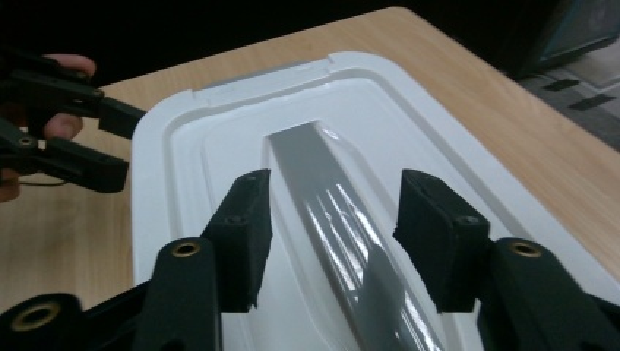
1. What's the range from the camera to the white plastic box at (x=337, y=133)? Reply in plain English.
The white plastic box at (x=337, y=133) has a depth from the camera of 20 centimetres.
